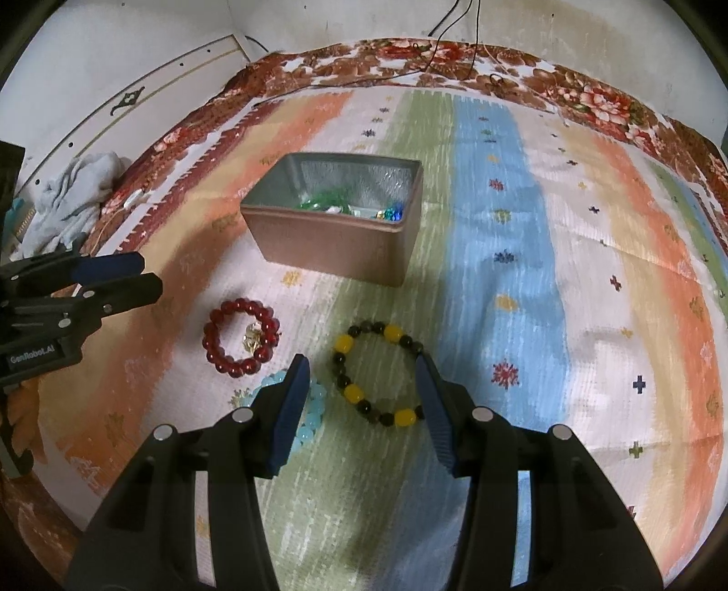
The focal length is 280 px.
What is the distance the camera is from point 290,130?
0.432m

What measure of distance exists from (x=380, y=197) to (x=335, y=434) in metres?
0.221

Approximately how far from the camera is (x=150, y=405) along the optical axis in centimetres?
18.3

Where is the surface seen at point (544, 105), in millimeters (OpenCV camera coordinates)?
(442, -463, 459)

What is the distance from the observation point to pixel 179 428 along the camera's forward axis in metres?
0.175

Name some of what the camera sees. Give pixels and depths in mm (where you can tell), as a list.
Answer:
- pale blue bead bracelet [309,413]
- red bead bracelet [241,336]
- striped cloth [523,272]: 219 mm
- copper tin box [331,248]: 217 mm

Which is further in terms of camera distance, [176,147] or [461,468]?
[176,147]

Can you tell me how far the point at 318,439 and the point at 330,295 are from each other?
11.8 centimetres

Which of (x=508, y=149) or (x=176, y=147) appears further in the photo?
(x=176, y=147)

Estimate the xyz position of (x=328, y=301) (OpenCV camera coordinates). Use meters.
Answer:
(-0.030, 0.006, 0.234)

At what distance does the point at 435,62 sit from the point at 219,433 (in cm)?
93.3

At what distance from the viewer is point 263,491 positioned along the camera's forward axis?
149mm

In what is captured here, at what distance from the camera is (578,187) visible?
0.929ft

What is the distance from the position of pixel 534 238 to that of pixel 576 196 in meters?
0.136

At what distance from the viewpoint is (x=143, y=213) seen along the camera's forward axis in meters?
0.366

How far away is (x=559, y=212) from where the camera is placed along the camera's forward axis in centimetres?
25.8

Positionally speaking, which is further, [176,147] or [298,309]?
[176,147]

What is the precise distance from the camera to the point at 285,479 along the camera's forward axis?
15.4 centimetres
